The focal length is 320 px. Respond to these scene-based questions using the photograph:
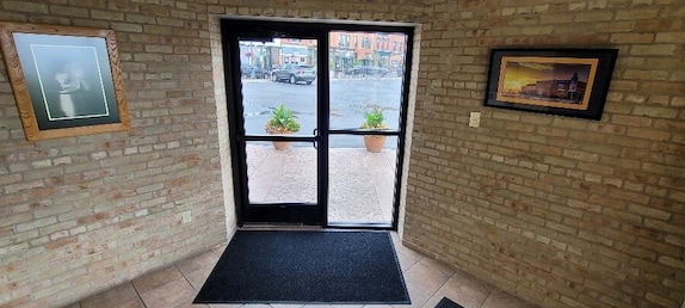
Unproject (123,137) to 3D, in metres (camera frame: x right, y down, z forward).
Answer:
(-1.70, -0.12, 2.57)

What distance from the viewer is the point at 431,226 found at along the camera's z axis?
316 cm

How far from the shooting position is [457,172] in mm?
2846

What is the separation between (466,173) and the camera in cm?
280

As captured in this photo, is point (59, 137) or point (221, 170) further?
point (221, 170)

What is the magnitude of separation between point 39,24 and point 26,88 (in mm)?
414

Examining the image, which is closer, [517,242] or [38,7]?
[38,7]

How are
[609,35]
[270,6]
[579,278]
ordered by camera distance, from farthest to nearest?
[270,6], [579,278], [609,35]

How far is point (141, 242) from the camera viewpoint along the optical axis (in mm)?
2848

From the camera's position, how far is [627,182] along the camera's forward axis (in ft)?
6.71

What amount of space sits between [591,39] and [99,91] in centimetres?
339

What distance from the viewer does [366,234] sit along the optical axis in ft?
11.9

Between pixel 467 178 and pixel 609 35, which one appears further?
pixel 467 178

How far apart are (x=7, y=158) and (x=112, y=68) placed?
2.79 ft

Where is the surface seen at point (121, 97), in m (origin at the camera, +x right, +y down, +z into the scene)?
(-1.66, -0.43, 2.49)

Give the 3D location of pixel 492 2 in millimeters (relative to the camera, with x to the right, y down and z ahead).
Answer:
(1141, -1148, 2428)

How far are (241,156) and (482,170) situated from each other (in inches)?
95.9

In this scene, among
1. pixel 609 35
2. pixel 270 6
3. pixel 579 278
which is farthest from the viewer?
pixel 270 6

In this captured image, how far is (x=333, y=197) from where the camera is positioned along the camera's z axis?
4.39 m

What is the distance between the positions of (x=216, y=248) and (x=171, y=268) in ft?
1.43

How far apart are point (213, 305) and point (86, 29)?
7.14 ft

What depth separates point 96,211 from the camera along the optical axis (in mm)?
2569

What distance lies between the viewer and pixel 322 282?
2.83m
